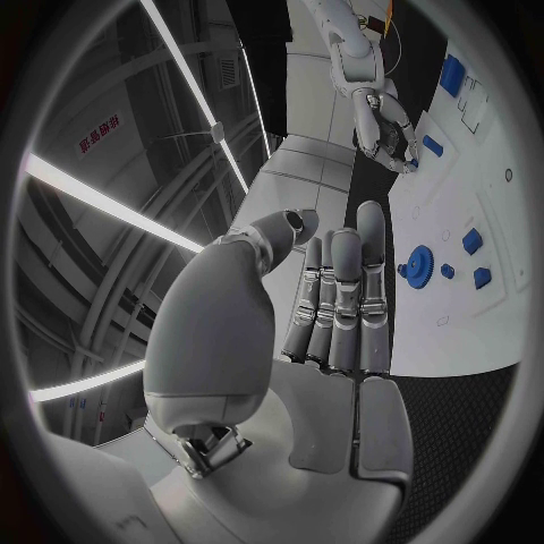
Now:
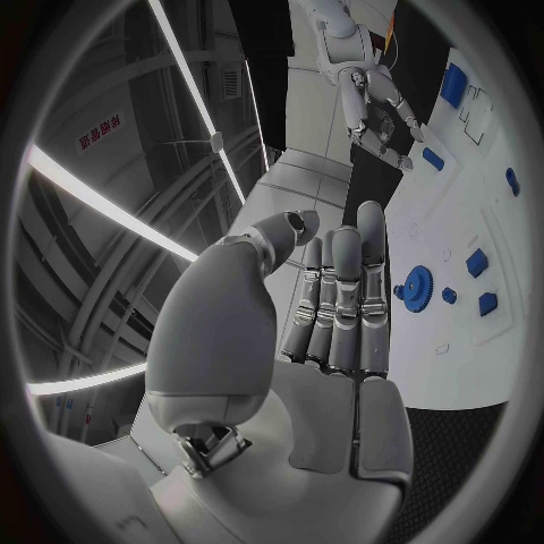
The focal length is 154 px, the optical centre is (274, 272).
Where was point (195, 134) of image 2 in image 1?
[195, 126]
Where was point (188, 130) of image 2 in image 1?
[188, 123]
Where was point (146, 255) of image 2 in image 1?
[153, 250]
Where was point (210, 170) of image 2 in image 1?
[211, 161]
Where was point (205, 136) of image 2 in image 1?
[205, 127]
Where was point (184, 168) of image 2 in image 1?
[185, 161]
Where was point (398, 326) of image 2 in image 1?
[402, 303]
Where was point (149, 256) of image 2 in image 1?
[155, 251]
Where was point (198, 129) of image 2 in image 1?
[198, 121]
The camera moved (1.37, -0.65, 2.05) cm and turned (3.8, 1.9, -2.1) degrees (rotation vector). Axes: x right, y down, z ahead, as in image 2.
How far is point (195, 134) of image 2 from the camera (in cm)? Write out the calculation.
Match in image 1: (195, 126)
Lens distortion: too large to triangulate
Depth ~ 215.8 cm
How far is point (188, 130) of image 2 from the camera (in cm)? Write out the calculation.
Match in image 1: (188, 123)
Lens distortion: too large to triangulate
Depth ~ 205.5 cm
